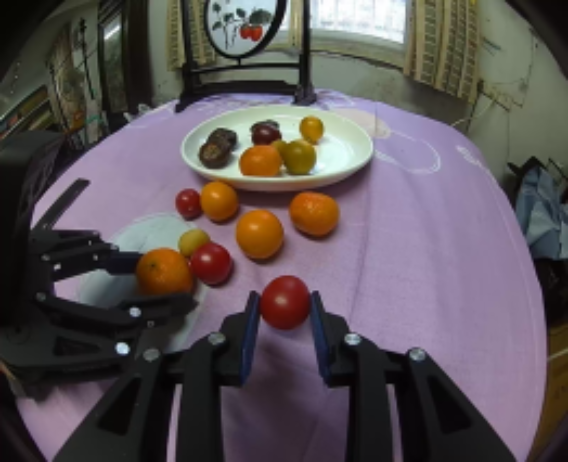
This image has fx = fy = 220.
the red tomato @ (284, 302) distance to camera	108 millimetres
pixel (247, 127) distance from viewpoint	331 millimetres
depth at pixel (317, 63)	792 millimetres
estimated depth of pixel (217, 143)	242 millimetres
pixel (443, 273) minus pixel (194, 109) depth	-287 millimetres
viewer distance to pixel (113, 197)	234 millimetres
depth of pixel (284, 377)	117 millimetres
